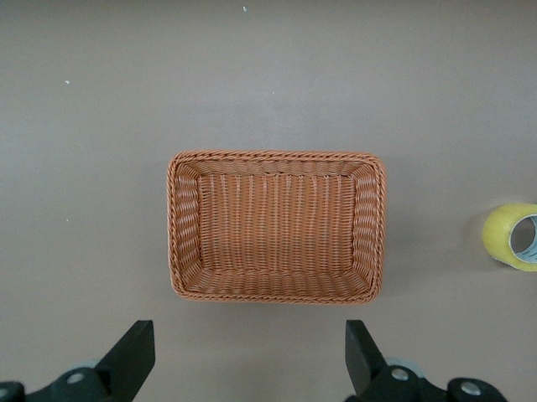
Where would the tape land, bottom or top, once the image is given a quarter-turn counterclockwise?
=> Top
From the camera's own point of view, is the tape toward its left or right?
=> Right
